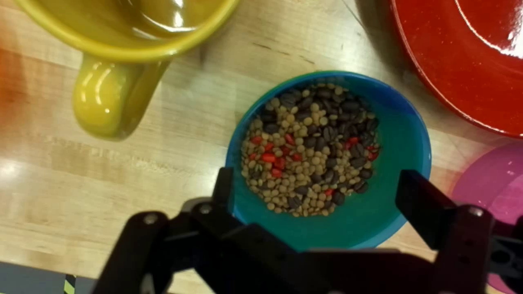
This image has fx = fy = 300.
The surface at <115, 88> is 0.095 m above the table.
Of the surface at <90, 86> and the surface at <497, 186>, the surface at <90, 86> is higher.
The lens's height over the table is 0.212 m.
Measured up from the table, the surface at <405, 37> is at 0.027 m.
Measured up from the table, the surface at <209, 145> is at 0.000 m.
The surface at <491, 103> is 0.022 m above the table.
